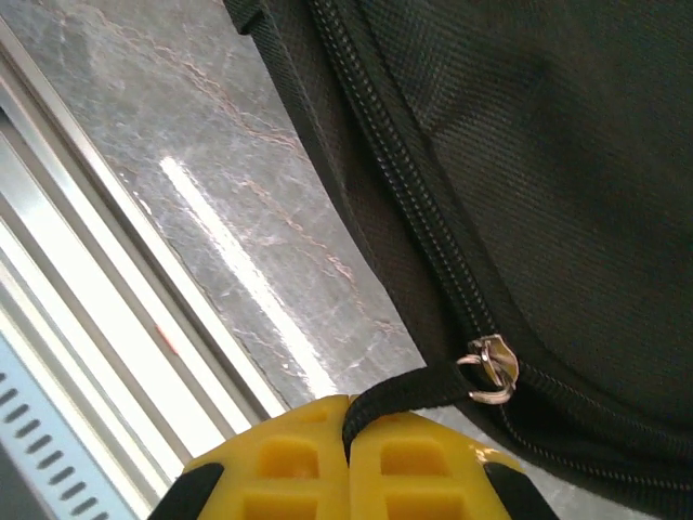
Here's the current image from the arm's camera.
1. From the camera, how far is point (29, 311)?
Somewhere near 23.5 cm.
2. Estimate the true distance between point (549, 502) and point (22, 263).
About 31.2 cm apart.
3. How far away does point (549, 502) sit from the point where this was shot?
Estimated at 21.8 cm.
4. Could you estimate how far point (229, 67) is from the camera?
That's 21.3 cm.
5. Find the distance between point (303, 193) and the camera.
The depth is 21.5 cm.
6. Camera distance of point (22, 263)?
Looks like 23.3 cm.
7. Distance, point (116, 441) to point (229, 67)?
I get 21.3 cm.
